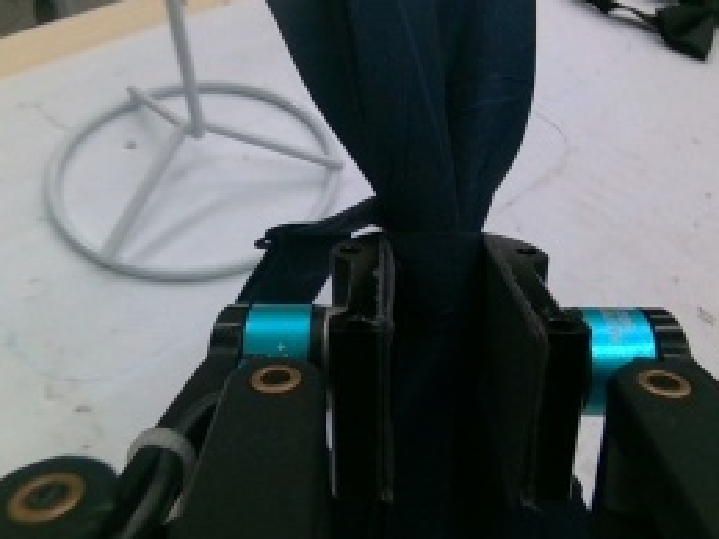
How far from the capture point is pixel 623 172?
315 millimetres

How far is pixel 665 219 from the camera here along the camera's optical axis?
0.29 metres

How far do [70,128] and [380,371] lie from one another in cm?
29.8

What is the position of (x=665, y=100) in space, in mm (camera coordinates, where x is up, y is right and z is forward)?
(104, 188, 360)

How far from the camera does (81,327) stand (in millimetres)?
239

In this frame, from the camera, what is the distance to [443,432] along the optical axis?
85mm

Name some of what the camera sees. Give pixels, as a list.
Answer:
- dark bow tie (432, 92)

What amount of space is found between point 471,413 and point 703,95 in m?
0.37

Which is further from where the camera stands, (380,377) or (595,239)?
(595,239)

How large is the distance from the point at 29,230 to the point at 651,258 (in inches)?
11.19

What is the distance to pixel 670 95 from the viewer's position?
363 millimetres

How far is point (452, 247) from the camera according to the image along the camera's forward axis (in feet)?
0.28

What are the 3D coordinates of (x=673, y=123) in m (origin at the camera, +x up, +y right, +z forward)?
(0.087, 0.185, 0.346)

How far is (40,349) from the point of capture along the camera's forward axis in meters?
0.23

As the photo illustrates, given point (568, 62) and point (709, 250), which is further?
point (568, 62)

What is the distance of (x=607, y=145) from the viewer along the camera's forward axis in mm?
330

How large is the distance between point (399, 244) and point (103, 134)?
27.0 cm
